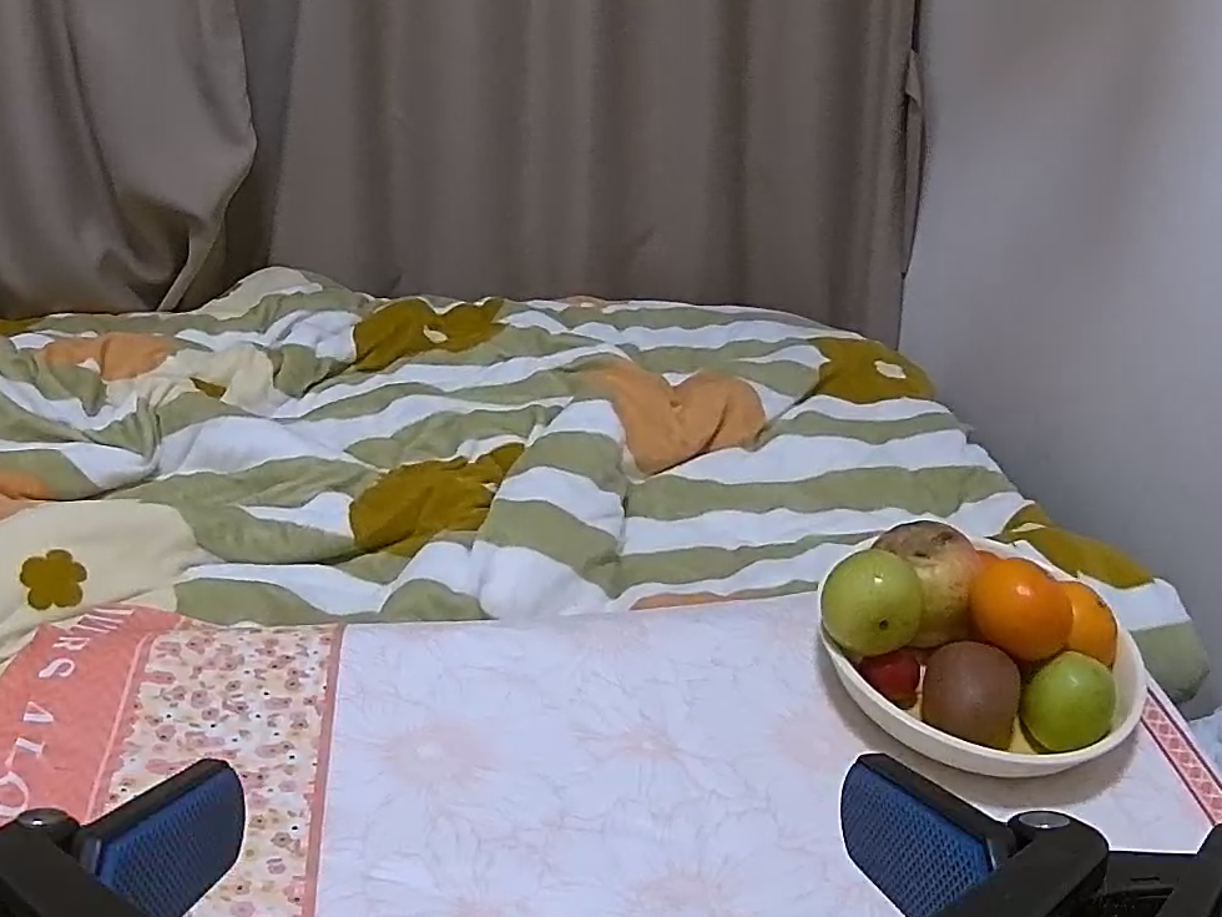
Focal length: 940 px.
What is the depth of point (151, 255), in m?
1.364
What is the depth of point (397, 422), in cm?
108.5
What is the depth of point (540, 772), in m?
0.431
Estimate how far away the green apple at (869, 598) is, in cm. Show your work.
Actual size ≈ 5.2 cm
Edge pixels: (854, 552), (887, 652)
Size in the image = √((887 - 854)² + (652 - 552)²) = 105 px
Depth = focal length · actual size / size in the image = 940 · 5.2 / 105 = 46.6 cm
